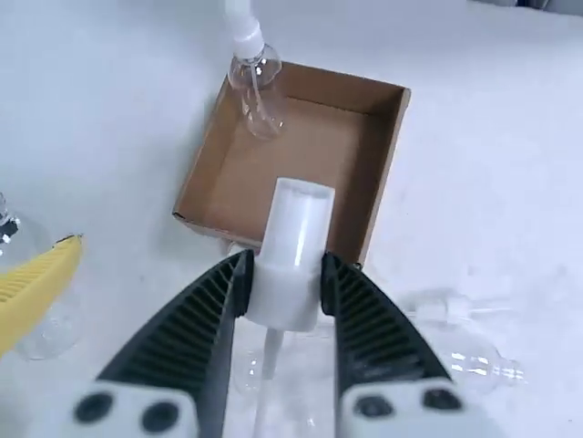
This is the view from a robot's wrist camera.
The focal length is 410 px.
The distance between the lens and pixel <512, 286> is 13.6 inches.
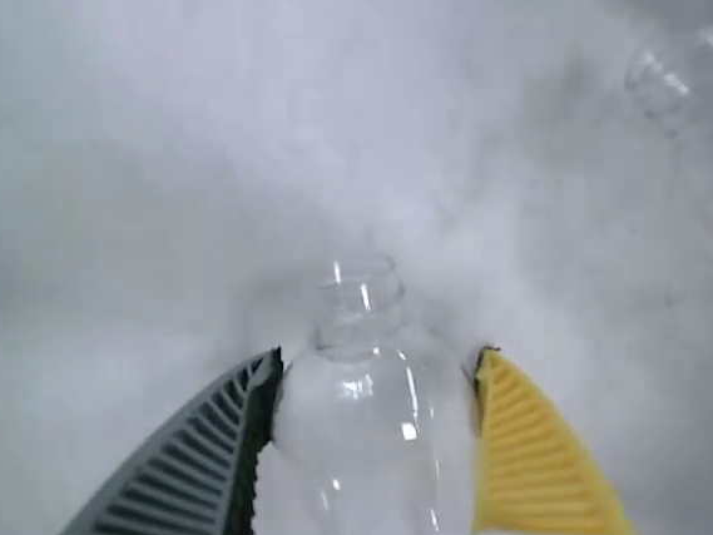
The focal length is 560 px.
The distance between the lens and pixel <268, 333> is 5.2 inches.
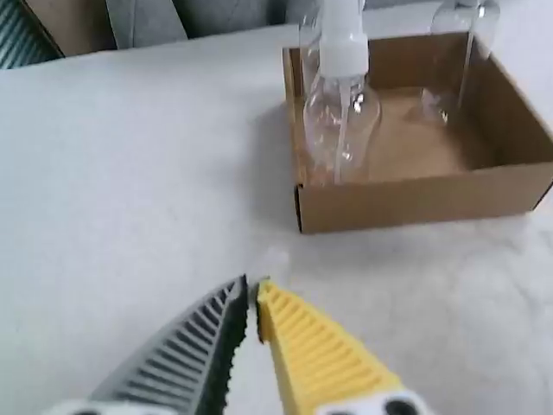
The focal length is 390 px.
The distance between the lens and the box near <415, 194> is 9.3 inches.
